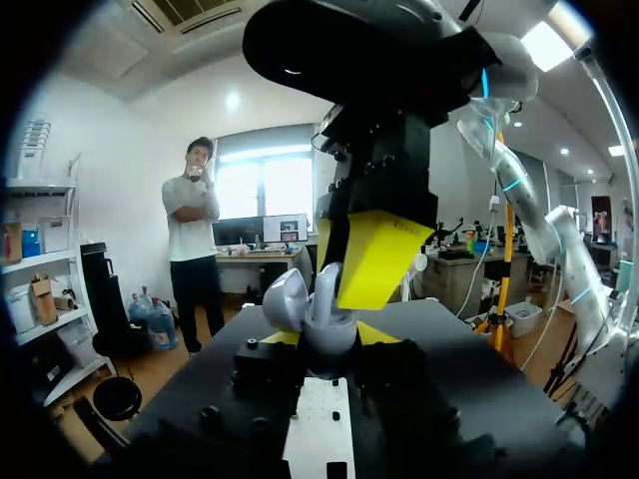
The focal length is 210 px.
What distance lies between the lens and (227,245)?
2.439m

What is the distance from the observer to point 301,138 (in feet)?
9.066

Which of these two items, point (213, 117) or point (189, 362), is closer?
point (189, 362)

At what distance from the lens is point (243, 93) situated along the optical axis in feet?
5.905

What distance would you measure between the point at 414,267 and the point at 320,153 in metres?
2.331

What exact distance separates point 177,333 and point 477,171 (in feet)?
14.971

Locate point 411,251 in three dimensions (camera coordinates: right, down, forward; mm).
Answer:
(27, 3, 66)

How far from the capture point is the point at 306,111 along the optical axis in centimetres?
236.3

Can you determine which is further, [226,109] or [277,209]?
[277,209]

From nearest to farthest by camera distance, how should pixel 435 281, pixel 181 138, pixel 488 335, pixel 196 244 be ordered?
pixel 488 335, pixel 196 244, pixel 435 281, pixel 181 138

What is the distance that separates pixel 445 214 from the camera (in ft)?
8.823

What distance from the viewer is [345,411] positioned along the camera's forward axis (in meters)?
0.237

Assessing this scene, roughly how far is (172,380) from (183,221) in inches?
41.94

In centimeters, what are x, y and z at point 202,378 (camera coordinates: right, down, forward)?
(-24.5, 26.1, 29.0)

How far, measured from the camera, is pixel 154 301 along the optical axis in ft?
4.426

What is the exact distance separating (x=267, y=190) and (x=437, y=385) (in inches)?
123.21

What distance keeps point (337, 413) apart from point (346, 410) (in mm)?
24

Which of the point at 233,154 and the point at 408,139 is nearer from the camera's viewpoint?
the point at 408,139

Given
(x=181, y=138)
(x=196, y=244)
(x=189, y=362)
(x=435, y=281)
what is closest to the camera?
(x=189, y=362)

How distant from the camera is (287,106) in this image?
87.12 inches

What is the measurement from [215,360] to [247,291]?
2762 millimetres

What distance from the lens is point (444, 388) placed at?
0.254 m

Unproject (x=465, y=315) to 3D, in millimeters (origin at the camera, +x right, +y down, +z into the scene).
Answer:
(1136, 594, 1401)
